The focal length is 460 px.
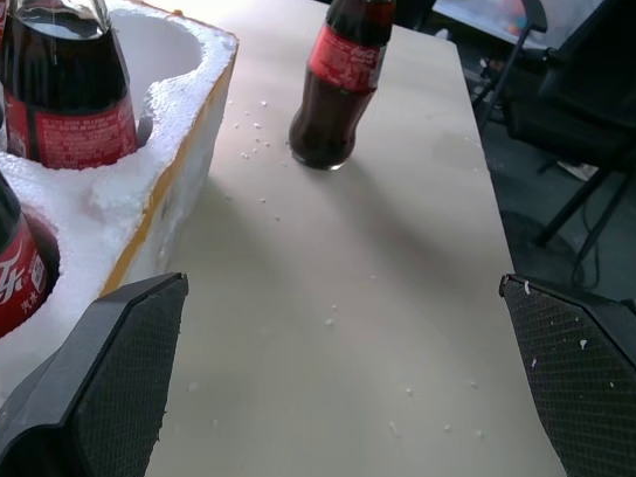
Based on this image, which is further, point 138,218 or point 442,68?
point 442,68

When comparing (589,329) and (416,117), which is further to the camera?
(416,117)

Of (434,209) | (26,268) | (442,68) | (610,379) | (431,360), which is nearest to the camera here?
(610,379)

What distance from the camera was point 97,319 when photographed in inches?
2.84

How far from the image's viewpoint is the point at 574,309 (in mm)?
79

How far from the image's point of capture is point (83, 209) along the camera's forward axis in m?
0.161

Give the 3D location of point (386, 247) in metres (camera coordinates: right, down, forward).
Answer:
(0.049, 0.006, 0.336)

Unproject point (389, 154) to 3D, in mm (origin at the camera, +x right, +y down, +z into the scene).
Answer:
(65, -76, 422)

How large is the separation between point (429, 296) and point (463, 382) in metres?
0.063

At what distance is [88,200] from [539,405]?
0.506 ft

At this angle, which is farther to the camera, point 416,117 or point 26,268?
point 416,117

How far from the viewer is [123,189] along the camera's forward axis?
0.172 m

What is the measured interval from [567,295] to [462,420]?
19.7 centimetres

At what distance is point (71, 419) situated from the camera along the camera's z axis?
0.056 meters

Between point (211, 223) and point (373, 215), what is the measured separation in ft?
0.411

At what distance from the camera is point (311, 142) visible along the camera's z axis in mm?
357

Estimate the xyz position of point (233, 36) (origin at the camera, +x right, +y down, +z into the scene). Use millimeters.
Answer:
(-50, -119, 274)

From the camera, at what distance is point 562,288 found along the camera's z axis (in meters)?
0.088

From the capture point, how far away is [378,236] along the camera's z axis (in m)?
0.342

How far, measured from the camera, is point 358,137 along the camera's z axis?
426 millimetres

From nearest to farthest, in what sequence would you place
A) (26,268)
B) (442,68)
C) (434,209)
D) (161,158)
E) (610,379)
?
(610,379) → (26,268) → (161,158) → (434,209) → (442,68)

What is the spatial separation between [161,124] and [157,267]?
0.077 metres

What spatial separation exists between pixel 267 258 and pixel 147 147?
4.74 inches
